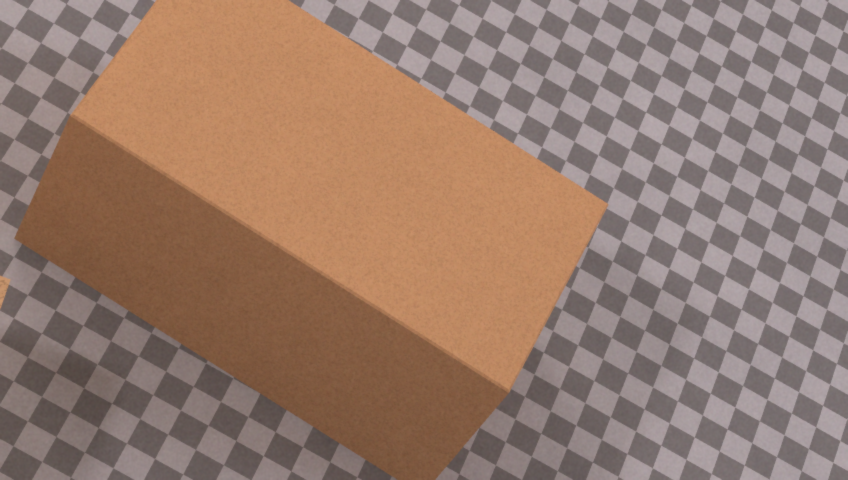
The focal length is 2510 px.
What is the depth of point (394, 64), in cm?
108.8
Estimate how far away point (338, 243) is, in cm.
91.7
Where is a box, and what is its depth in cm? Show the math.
Pixel: (312, 225)
Edge pixels: (94, 83), (527, 356)
Size in pixels = sqrt((527 - 94)^2 + (356 - 83)^2) = 512 px
True size: about 18.7 cm
Distance = focal length * true size / size in pixels = 2510 * 18.7 / 512 = 91.7 cm
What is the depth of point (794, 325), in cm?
109.5
